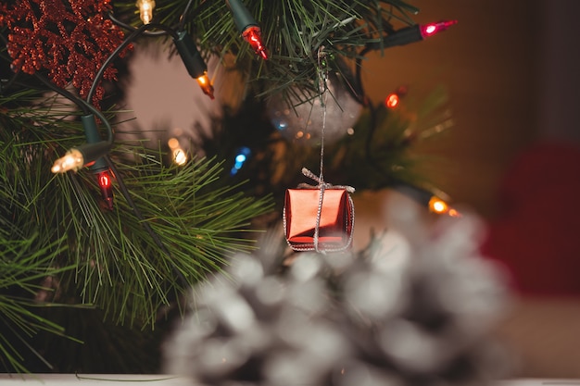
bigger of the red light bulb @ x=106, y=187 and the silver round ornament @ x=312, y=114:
The silver round ornament
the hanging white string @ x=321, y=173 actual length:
4 inches
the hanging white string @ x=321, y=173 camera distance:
15 inches
